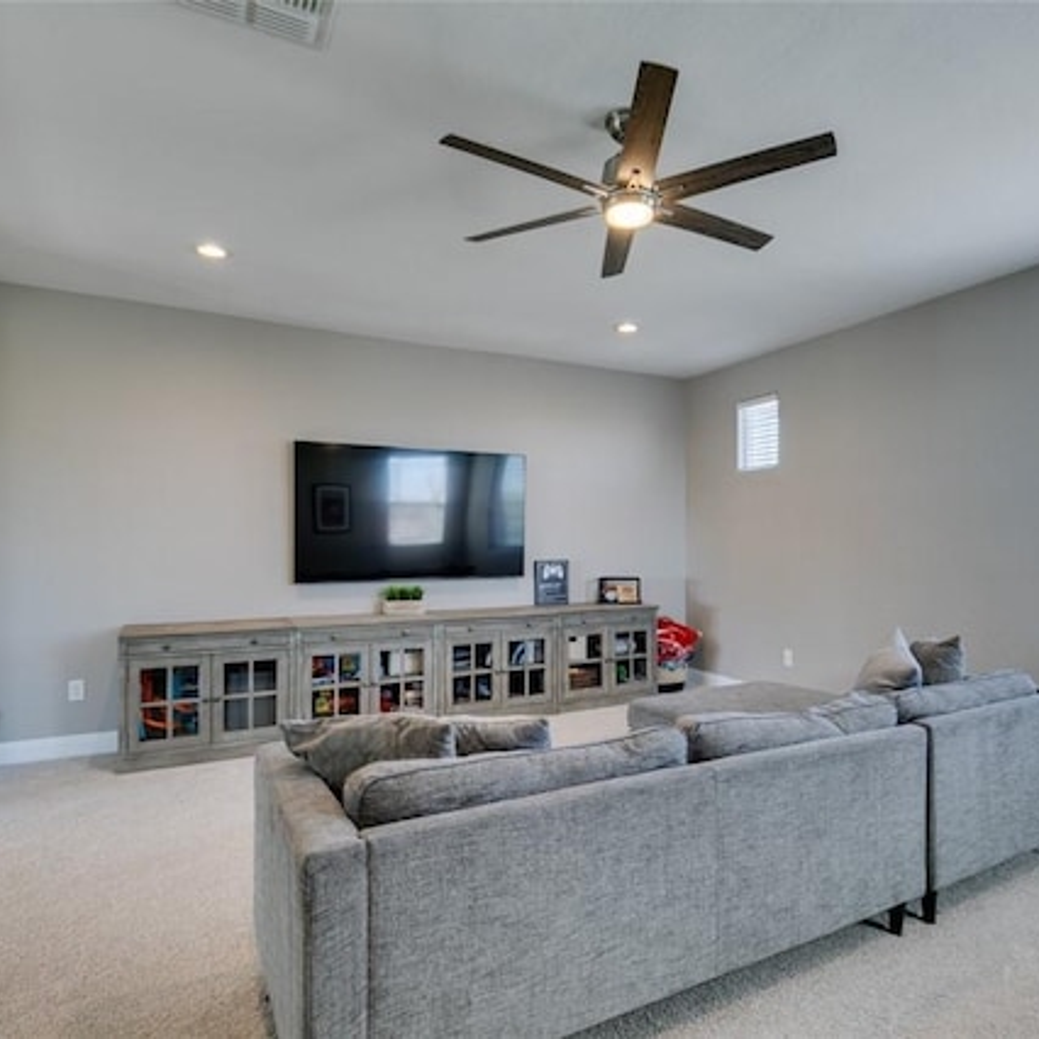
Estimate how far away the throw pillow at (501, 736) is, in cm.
184.8
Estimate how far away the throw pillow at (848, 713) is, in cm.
233.8
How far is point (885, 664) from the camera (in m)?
2.70
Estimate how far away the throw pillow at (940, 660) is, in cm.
283.6
